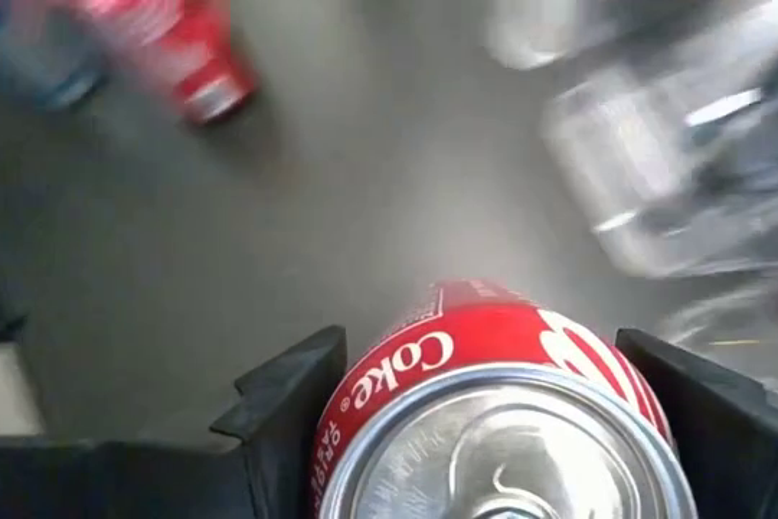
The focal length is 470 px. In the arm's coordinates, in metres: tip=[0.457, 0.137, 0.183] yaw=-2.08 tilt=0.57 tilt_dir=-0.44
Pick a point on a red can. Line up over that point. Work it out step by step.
Red can: pixel (477, 326)
Going straight down, the gripper lands at: (482, 342)
Gap right in the picture ≈ -0.003 m
Gap up in the picture ≈ 0.001 m
Picture right, in the arm's axes = (cos(yaw), sin(yaw)) = (cos(-2.08), sin(-2.08)) = (-0.487, -0.873)
Picture up, in the arm's axes = (-sin(yaw), cos(yaw)) = (0.873, -0.487)
Move = gap right × picture right + gap up × picture up = -0.003 × (-0.487, -0.873) + 0.001 × (0.873, -0.487) = (0.002, 0.002) m
New position = tip + move = (0.457, 0.137) + (0.002, 0.002) = (0.459, 0.139) m
Distance to move = √(0.002² + 0.002²) = 0.003 m
Already lined up (within 0.02 m)? 0.003 < 0.02, so yes
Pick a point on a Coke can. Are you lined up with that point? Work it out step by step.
Coke can: pixel (493, 418)
Going straight down, the gripper lands at: (482, 342)
Gap right in the picture ≈ -0.001 m
Gap up in the picture ≈ -0.012 m
Picture right, in the arm's axes = (cos(yaw), sin(yaw)) = (cos(-2.08), sin(-2.08)) = (-0.487, -0.873)
Picture up, in the arm's axes = (-sin(yaw), cos(yaw)) = (0.873, -0.487)
Move = gap right × picture right + gap up × picture up = -0.001 × (-0.487, -0.873) + (-0.012) × (0.873, -0.487) = (-0.010, 0.007) m
New position = tip + move = (0.457, 0.137) + (-0.010, 0.007) = (0.447, 0.144) m
Distance to move = √((-0.010)² + 0.007²) = 0.012 m
Lined up (within 0.02 m)? 0.012 < 0.02, so yes
